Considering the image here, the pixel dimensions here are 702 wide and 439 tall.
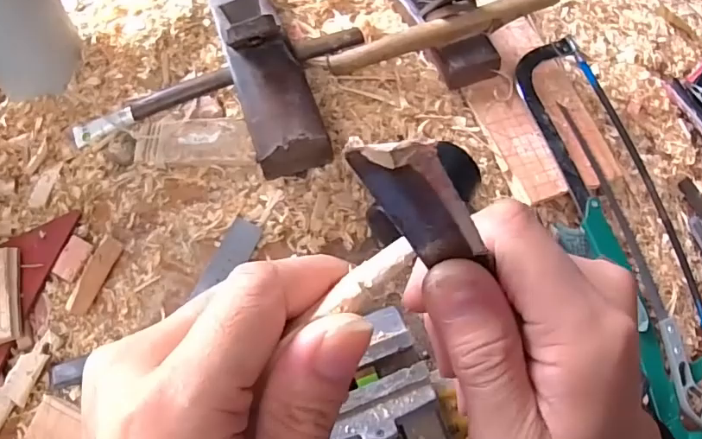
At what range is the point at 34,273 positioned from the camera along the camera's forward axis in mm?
415

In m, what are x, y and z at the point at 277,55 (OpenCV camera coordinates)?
(-0.061, -0.146, 0.453)

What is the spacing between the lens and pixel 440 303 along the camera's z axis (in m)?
0.145

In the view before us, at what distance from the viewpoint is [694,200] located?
48.5cm

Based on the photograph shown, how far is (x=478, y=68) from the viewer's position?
1.588 ft

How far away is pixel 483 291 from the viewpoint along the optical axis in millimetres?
143

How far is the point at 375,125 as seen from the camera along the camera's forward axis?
47.5 centimetres

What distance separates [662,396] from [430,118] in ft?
1.058

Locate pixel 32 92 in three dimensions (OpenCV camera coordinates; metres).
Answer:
(-0.341, -0.149, 0.493)

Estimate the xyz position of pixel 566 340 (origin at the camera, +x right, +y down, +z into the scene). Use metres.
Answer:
(0.060, 0.031, 0.134)

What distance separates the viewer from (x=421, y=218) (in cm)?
13.4

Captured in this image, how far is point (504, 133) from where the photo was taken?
0.480 meters

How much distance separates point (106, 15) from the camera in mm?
544

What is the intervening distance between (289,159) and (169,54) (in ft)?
0.676
